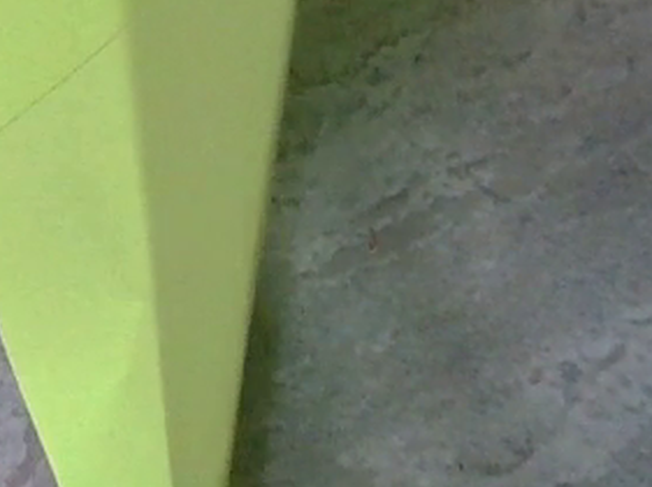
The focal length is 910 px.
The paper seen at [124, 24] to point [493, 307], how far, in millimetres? 52
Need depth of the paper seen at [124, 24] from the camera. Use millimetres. 104
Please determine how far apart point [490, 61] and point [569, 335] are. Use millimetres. 29
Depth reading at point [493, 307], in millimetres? 98
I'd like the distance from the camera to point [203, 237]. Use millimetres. 104
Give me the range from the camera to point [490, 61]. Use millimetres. 98
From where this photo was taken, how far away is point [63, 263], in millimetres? 108
